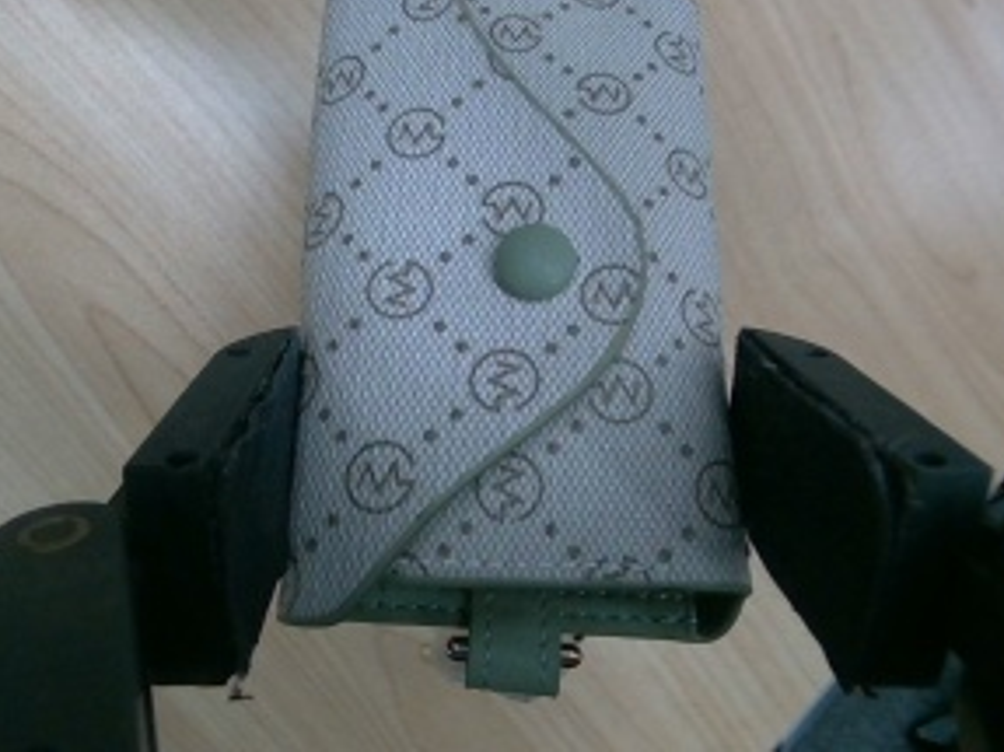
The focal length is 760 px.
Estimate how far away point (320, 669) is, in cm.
19.1
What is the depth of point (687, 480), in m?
0.09
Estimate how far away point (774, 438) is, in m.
0.08
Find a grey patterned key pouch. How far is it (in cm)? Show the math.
Location: (512, 512)
Edges: (305, 296), (720, 324)
Apparent span = √((720 − 305)² + (324 − 296)²) = 416 px
Real span ≈ 5.0 cm
Distance from the camera = focal length × real span ÷ apparent span = 760 × 5.0 ÷ 416 = 9.1 cm
